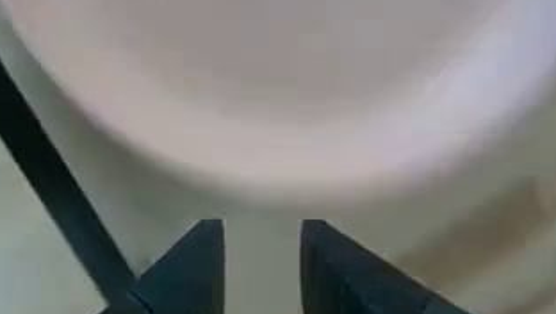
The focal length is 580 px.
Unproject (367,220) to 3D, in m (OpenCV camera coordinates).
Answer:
(0.055, 0.039, 0.369)

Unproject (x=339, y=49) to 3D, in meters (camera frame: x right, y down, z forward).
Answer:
(0.020, -0.037, 0.199)

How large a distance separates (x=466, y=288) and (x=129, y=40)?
0.294 meters

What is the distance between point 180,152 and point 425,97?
8.5cm

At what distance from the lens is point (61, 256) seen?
32.9 cm

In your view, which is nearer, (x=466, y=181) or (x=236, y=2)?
(x=236, y=2)

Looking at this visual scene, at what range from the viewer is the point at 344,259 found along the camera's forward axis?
0.088 meters

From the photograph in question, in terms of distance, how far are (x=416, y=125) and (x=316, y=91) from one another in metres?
0.035

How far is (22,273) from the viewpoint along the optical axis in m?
0.325

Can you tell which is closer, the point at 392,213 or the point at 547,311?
the point at 392,213

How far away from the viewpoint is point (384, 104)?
0.204 meters

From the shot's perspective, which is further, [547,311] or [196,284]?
[547,311]

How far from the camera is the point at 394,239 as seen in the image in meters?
0.375

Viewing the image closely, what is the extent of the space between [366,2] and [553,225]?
268mm

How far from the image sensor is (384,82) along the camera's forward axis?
0.204 m

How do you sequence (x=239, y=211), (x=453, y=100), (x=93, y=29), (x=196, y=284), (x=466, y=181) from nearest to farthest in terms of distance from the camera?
(x=196, y=284) → (x=93, y=29) → (x=453, y=100) → (x=239, y=211) → (x=466, y=181)

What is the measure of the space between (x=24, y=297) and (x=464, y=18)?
27.8cm

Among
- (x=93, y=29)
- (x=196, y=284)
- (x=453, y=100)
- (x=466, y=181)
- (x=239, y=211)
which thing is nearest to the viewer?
(x=196, y=284)

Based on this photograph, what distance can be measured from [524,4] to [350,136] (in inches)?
2.92

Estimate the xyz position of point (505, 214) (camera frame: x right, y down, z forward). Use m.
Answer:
(0.145, 0.037, 0.390)

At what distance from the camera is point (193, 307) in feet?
0.227

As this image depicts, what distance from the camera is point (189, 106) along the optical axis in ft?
0.625

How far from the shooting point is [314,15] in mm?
196
